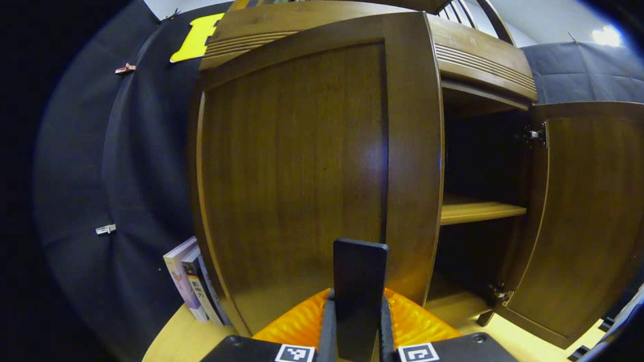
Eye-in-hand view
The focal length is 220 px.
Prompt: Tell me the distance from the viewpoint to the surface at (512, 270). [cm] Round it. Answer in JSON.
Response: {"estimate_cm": 28}

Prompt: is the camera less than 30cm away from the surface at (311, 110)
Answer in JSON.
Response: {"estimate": true}

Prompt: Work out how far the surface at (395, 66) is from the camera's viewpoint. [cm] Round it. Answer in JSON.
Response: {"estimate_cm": 13}

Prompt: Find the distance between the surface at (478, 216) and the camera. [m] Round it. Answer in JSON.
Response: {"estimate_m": 0.27}

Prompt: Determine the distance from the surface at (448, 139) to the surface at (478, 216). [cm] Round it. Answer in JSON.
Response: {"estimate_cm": 39}

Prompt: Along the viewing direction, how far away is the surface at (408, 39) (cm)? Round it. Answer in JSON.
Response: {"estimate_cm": 12}

